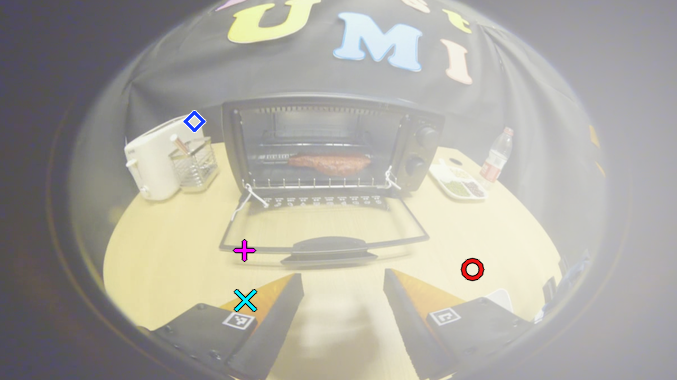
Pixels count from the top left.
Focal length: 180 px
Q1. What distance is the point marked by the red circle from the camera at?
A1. 20.4 cm

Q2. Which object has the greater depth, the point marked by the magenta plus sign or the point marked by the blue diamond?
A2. The point marked by the blue diamond

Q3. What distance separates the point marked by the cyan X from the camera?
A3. 8.7 cm

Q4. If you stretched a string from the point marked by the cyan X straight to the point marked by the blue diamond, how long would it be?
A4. 52.1 cm

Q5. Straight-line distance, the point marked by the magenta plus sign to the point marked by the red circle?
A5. 34.3 cm

